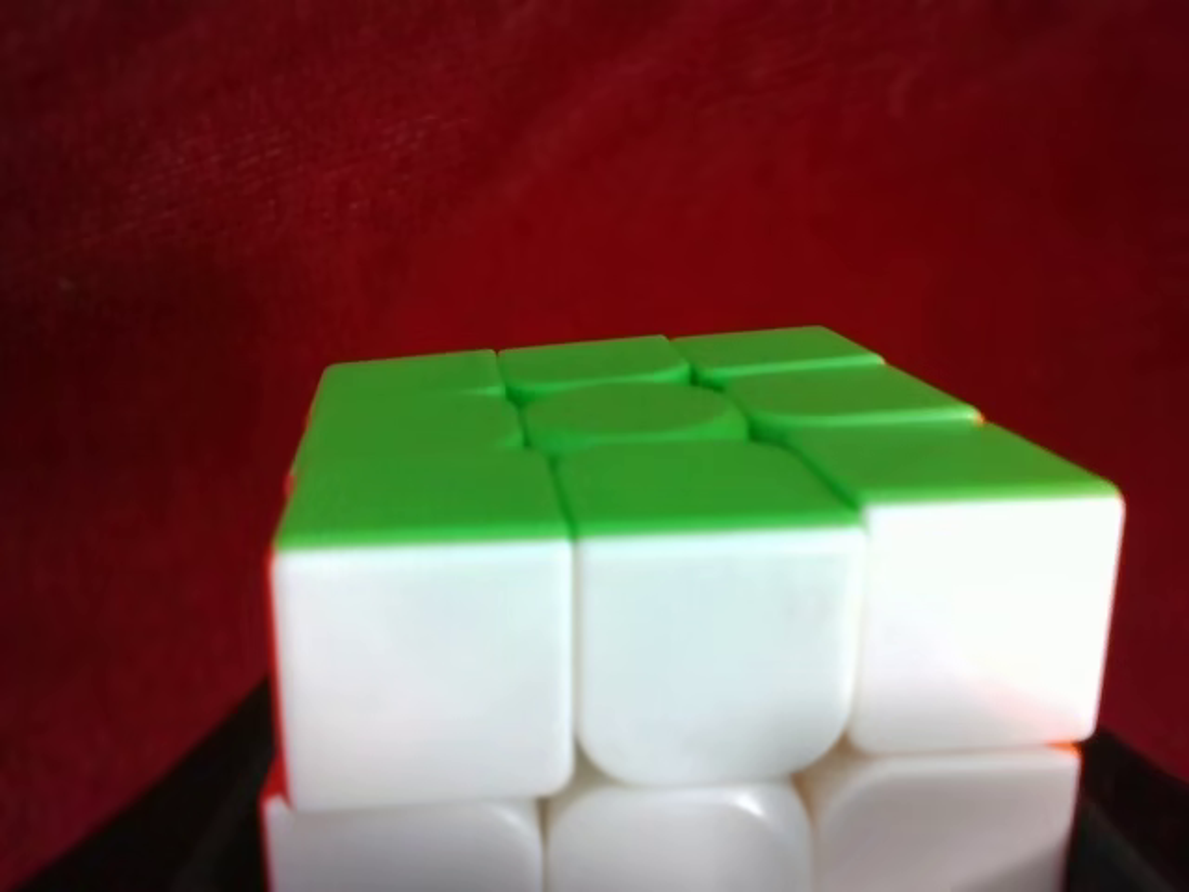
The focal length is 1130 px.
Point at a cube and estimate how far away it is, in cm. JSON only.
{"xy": [719, 562], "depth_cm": 6.9}
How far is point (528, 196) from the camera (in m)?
0.237
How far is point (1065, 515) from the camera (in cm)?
7.2
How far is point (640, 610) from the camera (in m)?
0.070
